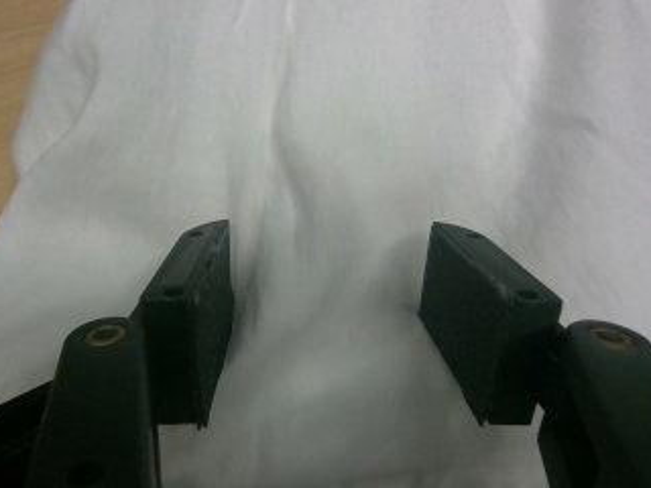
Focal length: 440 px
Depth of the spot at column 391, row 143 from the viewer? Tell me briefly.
Estimated at 13.7 centimeters.

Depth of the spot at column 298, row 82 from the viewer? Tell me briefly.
Estimated at 15.0 centimeters.

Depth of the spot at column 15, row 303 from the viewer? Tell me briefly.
Estimated at 9.3 centimeters.

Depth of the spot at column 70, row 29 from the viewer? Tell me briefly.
Estimated at 15.6 centimeters.

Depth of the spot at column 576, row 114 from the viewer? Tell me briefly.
Estimated at 14.7 centimeters.

